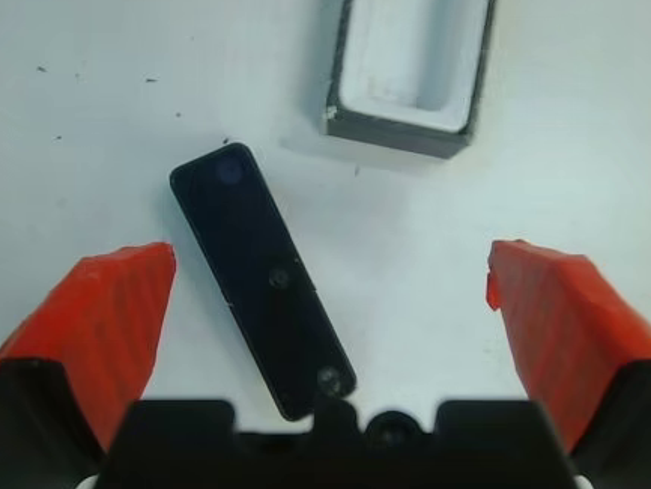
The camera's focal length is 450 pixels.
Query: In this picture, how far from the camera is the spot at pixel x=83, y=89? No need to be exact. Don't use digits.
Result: Sixteen centimetres.
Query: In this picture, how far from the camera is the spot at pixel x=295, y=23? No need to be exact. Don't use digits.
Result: Seventeen centimetres.
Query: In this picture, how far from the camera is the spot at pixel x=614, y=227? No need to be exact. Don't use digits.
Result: Seventeen centimetres.
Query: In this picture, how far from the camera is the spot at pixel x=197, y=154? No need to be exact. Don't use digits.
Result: Sixteen centimetres.
